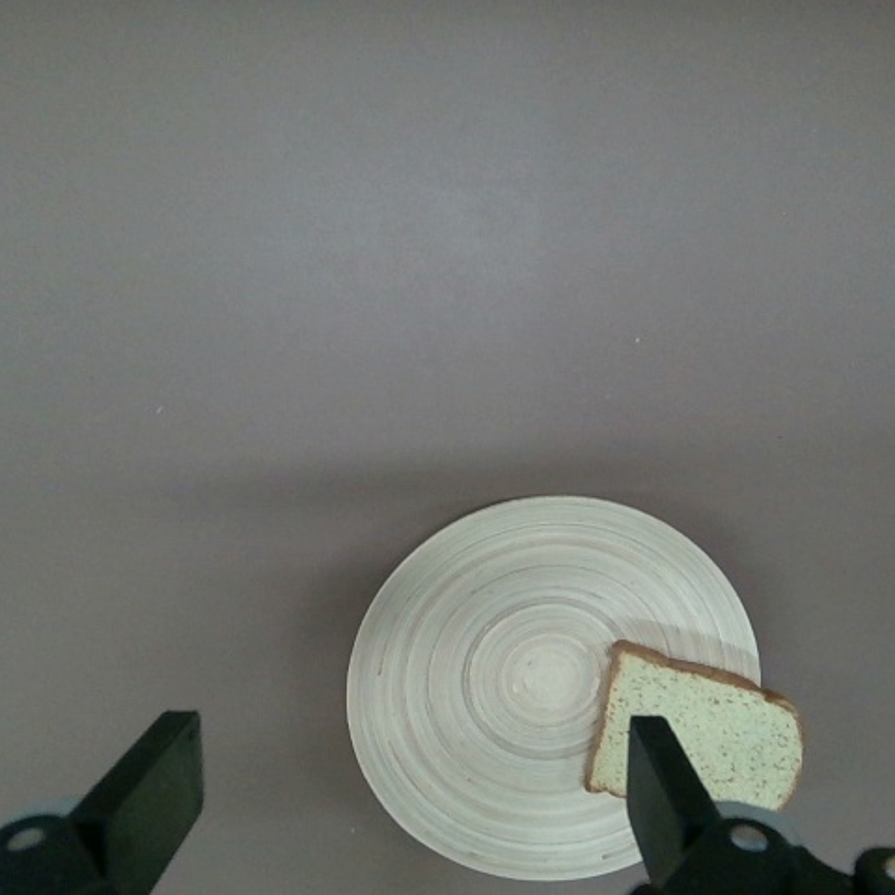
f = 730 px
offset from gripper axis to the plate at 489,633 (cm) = right by 2.8, down by 10.2
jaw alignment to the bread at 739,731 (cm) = right by 20.4, down by 16.3
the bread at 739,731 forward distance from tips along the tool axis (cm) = 33.1
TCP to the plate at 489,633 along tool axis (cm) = 36.5
